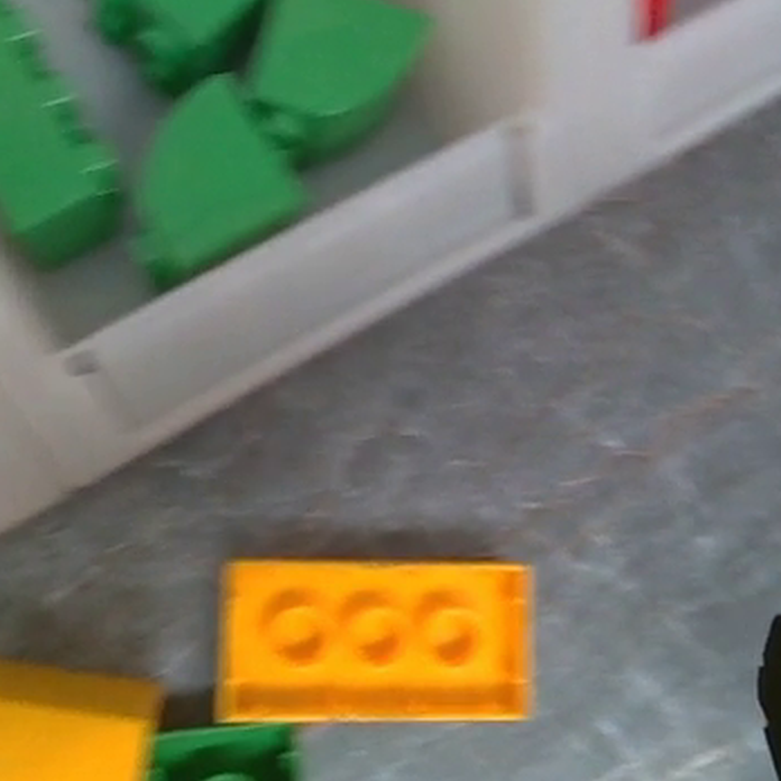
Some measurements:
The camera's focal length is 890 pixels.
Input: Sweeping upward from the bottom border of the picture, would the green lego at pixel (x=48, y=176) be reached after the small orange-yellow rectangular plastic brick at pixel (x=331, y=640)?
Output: yes
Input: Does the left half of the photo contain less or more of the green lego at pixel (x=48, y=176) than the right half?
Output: more
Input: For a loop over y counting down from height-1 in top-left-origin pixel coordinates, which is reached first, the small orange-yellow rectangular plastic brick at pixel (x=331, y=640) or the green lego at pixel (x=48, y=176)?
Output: the small orange-yellow rectangular plastic brick
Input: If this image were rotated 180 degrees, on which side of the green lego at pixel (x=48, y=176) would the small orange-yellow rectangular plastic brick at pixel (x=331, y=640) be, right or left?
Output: left
